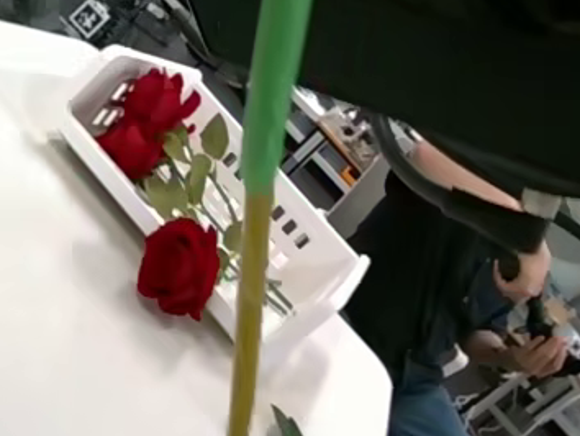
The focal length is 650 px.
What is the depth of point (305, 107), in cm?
290.7
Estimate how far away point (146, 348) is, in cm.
55.0
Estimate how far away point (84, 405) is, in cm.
44.3
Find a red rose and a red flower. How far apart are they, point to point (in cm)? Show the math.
Red rose: pixel (182, 267), depth ≈ 57.6 cm
Red flower: pixel (156, 100), depth ≈ 72.4 cm
Difference across the image ≈ 17.4 cm
Depth difference = 72.4 - 57.6 = 14.8 cm
Straight-line distance = √(difference across the image² + depth difference²) = √(17.4² + 14.8²) = 22.8 cm
